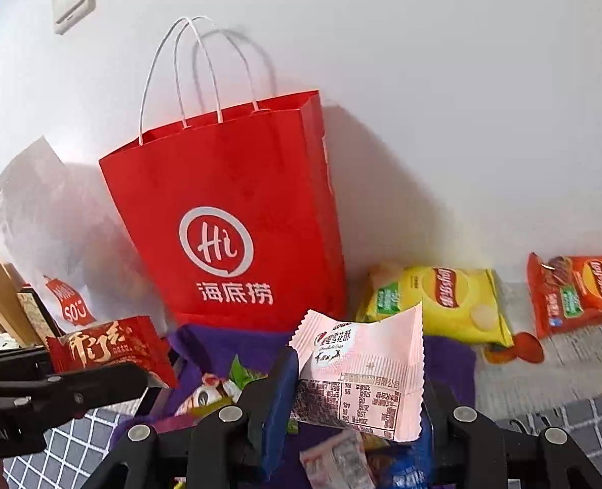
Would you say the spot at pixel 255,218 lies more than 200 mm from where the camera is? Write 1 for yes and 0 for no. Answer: 1
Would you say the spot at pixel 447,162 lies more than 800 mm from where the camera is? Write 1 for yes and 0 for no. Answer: 0
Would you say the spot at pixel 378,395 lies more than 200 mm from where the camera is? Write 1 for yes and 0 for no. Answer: 0
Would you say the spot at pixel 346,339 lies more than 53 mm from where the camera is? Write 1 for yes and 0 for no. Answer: 1
